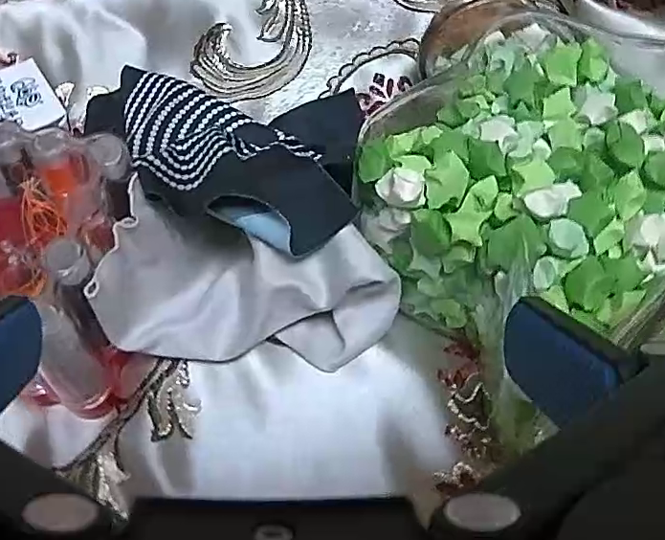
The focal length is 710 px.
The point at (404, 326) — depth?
Roughly 25.7 cm.
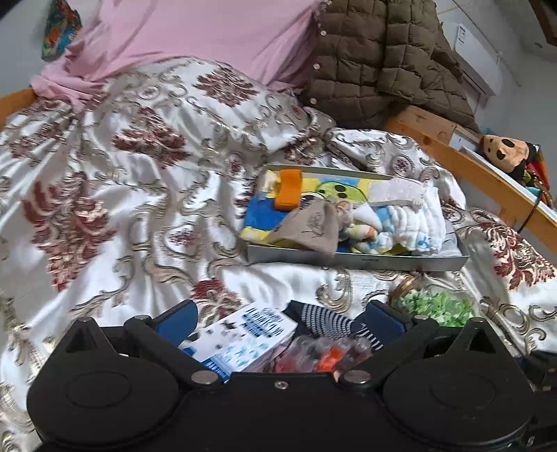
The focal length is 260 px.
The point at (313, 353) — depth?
Roughly 20.0 cm.
